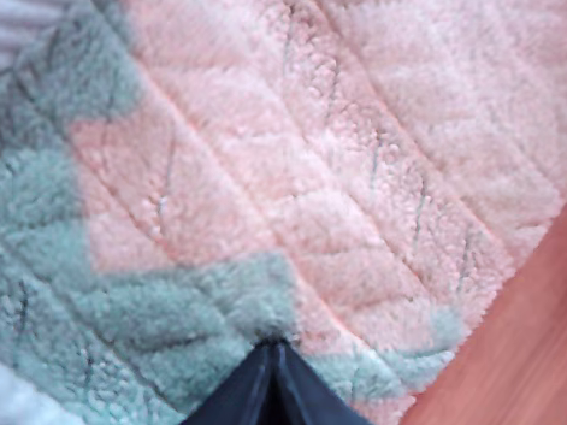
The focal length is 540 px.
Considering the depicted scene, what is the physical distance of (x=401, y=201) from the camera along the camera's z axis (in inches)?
5.54

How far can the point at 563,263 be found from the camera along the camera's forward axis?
0.16m

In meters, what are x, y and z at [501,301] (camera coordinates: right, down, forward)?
(0.060, 0.025, 0.153)

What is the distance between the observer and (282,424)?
108 mm

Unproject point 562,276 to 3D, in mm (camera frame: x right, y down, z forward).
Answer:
(79, 18, 159)

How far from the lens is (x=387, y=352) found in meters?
0.14

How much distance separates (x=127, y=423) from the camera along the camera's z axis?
12.2cm

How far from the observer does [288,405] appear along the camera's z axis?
0.328ft

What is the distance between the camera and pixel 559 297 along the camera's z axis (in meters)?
0.16

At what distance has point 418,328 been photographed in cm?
14.3

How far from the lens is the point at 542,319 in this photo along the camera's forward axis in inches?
6.18
